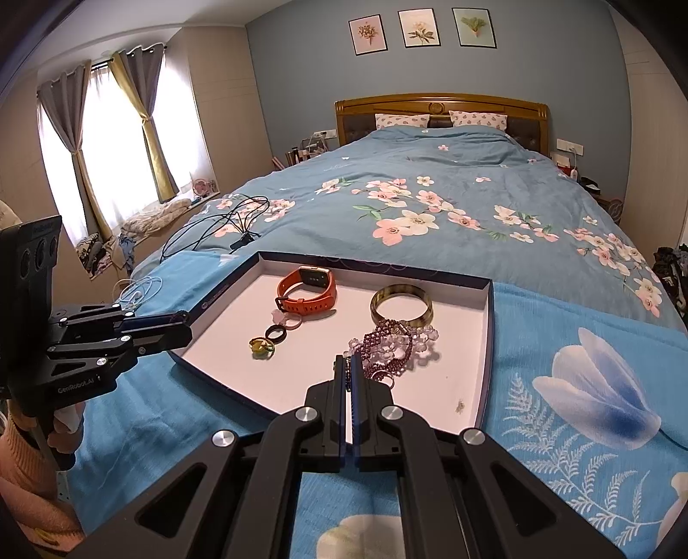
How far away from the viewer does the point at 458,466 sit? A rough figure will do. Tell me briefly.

The estimated depth of the point at 458,466 from the camera is 0.06 metres.

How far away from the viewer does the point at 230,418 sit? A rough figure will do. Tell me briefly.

The estimated depth of the point at 230,418 from the camera is 0.19 metres.

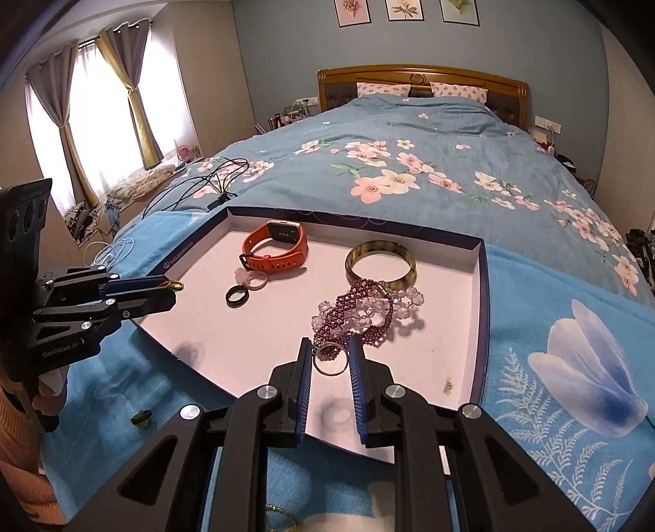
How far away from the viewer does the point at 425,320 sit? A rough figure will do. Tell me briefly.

The estimated depth of the point at 425,320 from the camera is 0.18 metres.

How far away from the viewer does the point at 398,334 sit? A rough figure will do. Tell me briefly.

The estimated depth of the point at 398,334 from the camera is 0.17 metres.

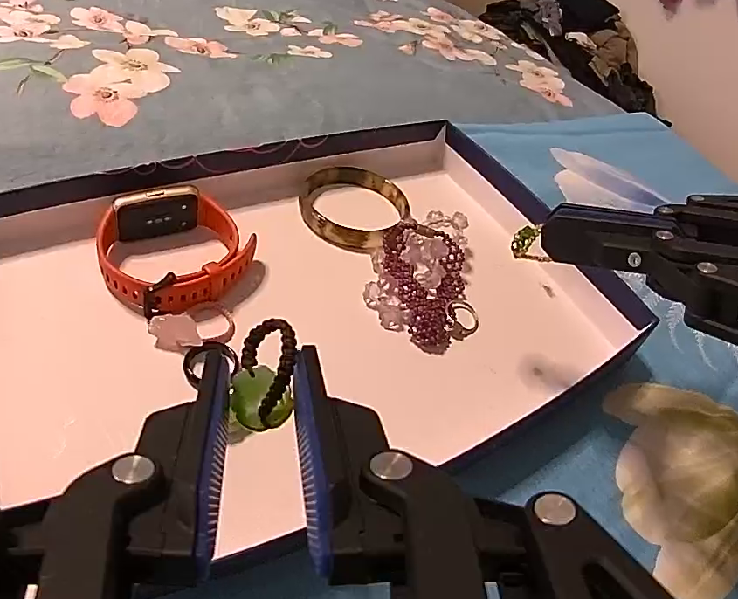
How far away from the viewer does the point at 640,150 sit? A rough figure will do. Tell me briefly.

The estimated depth of the point at 640,150 from the camera is 0.46 metres.

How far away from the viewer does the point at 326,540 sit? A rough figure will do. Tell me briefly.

The estimated depth of the point at 326,540 from the camera is 0.07 metres.

